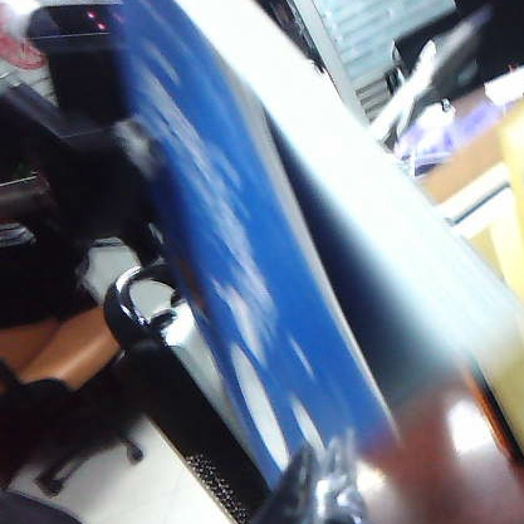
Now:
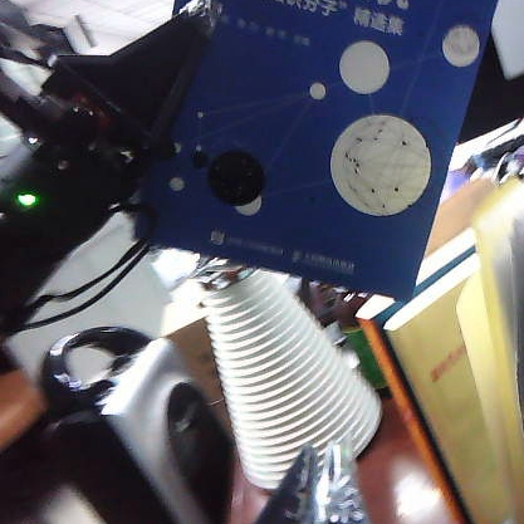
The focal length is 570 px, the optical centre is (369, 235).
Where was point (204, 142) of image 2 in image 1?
moved
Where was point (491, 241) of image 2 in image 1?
[522, 154]
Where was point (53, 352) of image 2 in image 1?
[118, 285]
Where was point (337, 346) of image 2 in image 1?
hidden
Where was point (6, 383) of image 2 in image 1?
[86, 321]
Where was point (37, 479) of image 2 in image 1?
[123, 405]
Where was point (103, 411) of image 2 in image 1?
[166, 339]
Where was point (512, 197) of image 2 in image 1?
out of view
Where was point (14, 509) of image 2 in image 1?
[104, 432]
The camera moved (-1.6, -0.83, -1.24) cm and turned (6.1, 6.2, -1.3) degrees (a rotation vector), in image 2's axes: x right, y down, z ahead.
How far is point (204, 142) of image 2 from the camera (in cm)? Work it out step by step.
Same point in image 1: it moved, so can't triangulate
Depth by eye ≈ 32.8 cm
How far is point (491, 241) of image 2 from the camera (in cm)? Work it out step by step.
Same point in image 1: (522, 154)
Lens distortion: small
With the camera's turn undone = (522, 154) rotated by (-6.1, -6.2, 1.3) degrees = (457, 219)
Shift in x = 457 - 491 = -34 px
Pixels from centre = 457 - 369 = 88 px
Depth = (focal length × move right - pixels from centre × move ahead) / shift = (570 × (-1.6) - 88 × (-1.24)) / (-34) = (-912 - (-109.12)) / (-34) = -802.88 / (-34) = 23.6 cm
